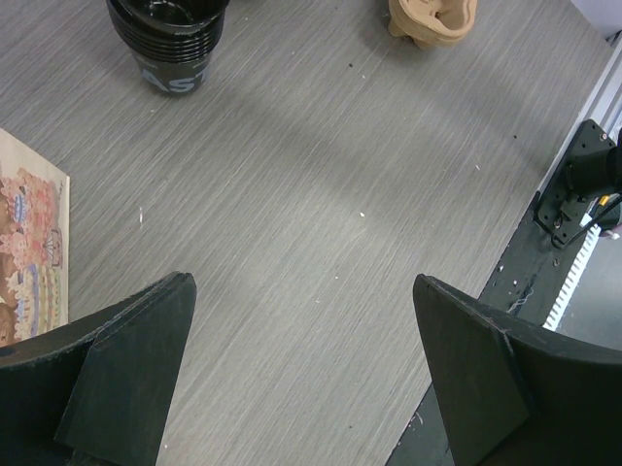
> Were the tan pulp tray at column 432, row 21 exchanged with an item placed at the very middle of the picture, in which direction, right or left, would the item be carried?
right
> If the image is split into two equal columns numbered 0 and 1 from the left, which holds the cup at column 171, row 36, column 0 or column 1?
column 0
> Would taping a card over the left half of the image leave the cup at column 171, row 36 mostly uncovered?
no
